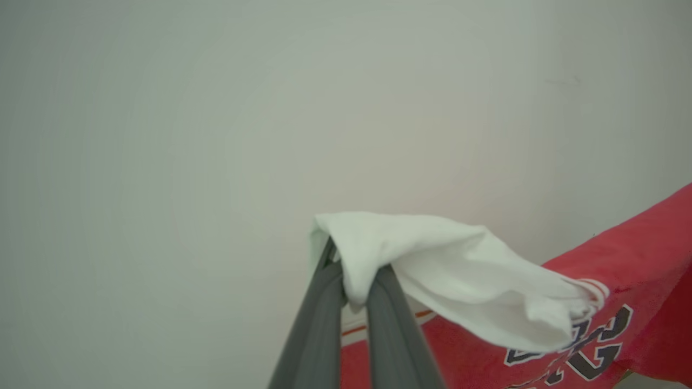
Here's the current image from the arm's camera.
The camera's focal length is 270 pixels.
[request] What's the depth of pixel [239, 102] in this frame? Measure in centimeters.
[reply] 28.2 centimeters
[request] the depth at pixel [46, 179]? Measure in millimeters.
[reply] 252 millimeters
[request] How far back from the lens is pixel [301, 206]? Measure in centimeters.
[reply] 32.4 centimeters
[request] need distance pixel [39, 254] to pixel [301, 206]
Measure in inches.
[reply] 10.7 inches
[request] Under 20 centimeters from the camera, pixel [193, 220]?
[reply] No
